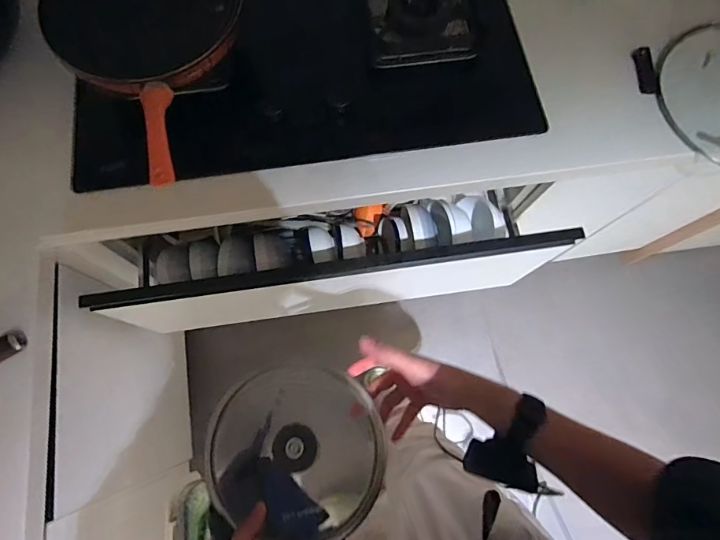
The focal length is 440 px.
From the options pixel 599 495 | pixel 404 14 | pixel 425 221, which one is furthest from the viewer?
pixel 425 221

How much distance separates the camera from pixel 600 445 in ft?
1.39

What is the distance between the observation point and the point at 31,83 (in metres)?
0.67

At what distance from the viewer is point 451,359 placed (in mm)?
1667

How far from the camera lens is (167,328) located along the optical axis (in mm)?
1209

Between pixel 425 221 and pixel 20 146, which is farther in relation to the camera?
pixel 425 221

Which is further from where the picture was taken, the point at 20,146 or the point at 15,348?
the point at 20,146

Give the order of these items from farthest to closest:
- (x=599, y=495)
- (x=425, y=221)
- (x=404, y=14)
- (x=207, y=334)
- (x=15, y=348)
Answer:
(x=207, y=334)
(x=425, y=221)
(x=404, y=14)
(x=15, y=348)
(x=599, y=495)

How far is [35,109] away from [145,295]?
34.3 centimetres

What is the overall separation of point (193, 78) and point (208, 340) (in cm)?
91.3

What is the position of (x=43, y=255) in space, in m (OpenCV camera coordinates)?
(-0.492, -0.023, 0.649)

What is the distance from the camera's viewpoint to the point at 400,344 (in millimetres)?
1479

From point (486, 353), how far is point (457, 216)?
34.84 inches

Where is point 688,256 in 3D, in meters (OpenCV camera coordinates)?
(1.100, -0.048, 1.545)

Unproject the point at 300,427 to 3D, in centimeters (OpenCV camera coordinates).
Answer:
(-6.6, 17.1, 47.7)

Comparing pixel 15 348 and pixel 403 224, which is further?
pixel 403 224

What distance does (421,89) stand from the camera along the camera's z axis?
2.640 feet

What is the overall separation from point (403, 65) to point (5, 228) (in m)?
0.69

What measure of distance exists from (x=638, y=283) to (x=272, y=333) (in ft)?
4.64

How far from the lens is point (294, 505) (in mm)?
451

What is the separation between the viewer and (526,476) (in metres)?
0.46

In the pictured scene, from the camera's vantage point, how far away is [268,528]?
43.1cm

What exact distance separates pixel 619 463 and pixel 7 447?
2.440 feet
